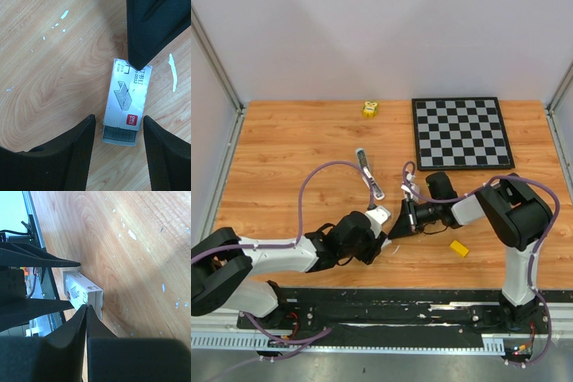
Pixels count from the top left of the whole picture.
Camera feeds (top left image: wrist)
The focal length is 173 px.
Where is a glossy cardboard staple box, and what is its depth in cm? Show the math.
Pixel: (127, 91)
Edges: (117, 144), (132, 67)
Span in pixels = sqrt((132 - 117)^2 + (144 - 67)^2) = 78 px
Real span ≈ 6.4 cm
Depth = focal length * real span / span in pixels = 173 * 6.4 / 78 = 14.2 cm
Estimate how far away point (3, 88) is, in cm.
14.6
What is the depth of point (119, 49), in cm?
15.0
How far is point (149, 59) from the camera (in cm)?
12.8
